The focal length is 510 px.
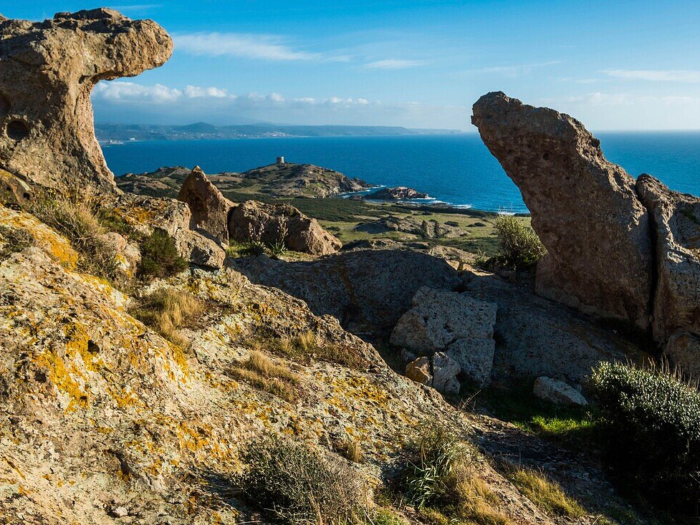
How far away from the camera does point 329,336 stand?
9557 millimetres

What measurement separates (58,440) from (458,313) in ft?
37.2

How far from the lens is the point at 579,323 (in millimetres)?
15750

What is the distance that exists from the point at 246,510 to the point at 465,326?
1020 centimetres

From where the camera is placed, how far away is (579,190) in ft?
53.4

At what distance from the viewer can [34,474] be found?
13.8 feet

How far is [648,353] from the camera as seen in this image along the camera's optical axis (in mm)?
14932

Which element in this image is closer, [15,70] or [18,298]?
[18,298]

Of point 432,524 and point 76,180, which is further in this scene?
point 76,180

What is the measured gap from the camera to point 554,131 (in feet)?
53.1

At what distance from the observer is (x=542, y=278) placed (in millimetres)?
18113

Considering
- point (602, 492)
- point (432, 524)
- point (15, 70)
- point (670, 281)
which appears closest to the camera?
point (432, 524)

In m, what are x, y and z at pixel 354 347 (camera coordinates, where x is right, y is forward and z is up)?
(0.08, 9.53, -1.58)

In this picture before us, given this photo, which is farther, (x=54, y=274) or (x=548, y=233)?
(x=548, y=233)

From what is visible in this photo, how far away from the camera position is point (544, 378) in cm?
1268

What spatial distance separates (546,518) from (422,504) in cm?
185

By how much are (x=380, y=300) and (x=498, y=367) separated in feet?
13.3

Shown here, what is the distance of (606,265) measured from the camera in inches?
629

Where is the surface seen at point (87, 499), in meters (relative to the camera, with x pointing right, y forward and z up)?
(-2.26, 4.35, -2.04)

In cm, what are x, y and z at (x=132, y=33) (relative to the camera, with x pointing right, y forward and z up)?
(-563, 1309, 592)

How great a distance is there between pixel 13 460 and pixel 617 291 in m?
16.2

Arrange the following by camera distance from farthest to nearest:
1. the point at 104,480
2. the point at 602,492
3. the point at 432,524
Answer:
1. the point at 602,492
2. the point at 432,524
3. the point at 104,480

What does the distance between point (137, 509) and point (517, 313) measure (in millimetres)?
13108
